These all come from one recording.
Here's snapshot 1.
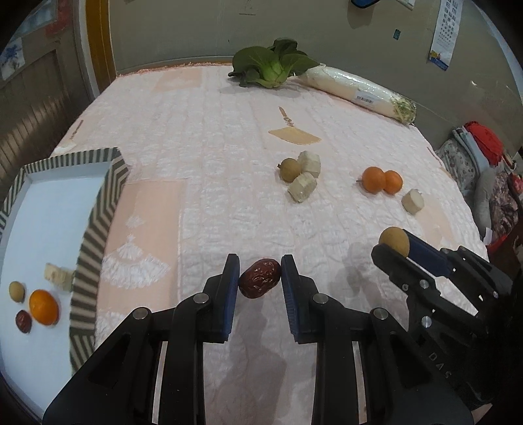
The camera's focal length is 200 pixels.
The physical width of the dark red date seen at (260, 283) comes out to 19 mm.
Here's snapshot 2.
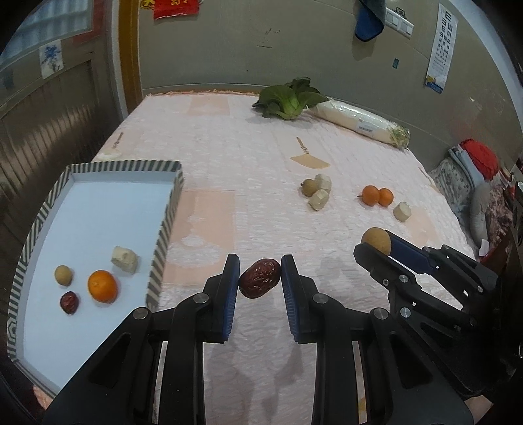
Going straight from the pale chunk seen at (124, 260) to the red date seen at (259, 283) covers 144 mm.
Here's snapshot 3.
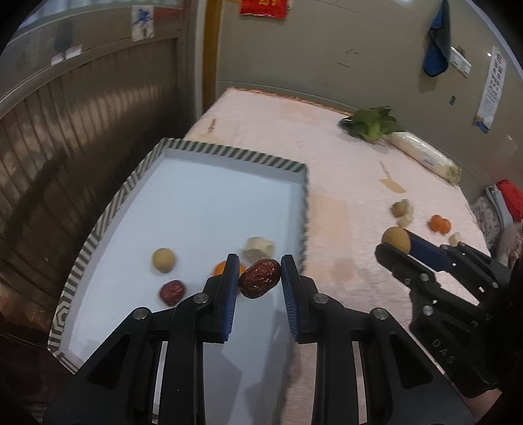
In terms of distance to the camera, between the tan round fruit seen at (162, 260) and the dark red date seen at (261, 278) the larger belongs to the tan round fruit.
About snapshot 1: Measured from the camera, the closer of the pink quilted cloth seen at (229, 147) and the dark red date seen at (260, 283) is the dark red date.
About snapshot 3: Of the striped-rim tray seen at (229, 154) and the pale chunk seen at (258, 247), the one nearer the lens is the pale chunk.
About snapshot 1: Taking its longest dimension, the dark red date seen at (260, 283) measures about 29 mm.
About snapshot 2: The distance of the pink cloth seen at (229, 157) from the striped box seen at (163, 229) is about 181 mm.
